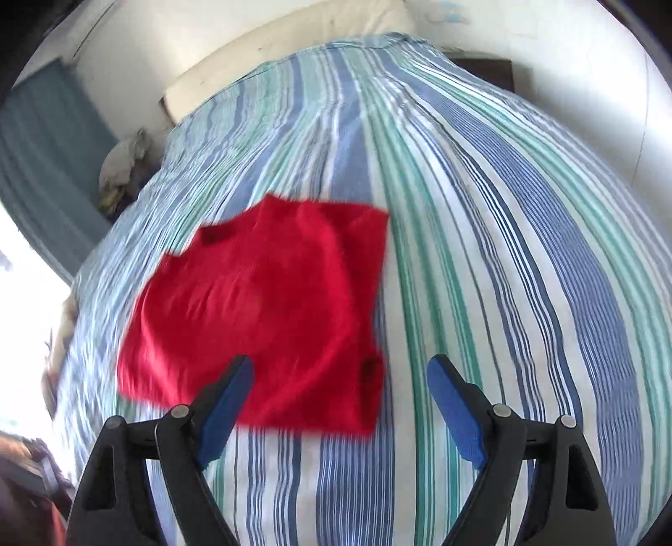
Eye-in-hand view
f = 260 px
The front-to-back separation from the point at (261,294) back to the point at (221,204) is 187mm.
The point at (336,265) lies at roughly 217mm from the camera.
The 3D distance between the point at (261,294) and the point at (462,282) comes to 175mm.
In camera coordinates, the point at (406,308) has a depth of 196mm.
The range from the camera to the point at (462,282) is 186mm.
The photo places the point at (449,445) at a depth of 129mm.
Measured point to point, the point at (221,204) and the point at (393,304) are 375mm apart.
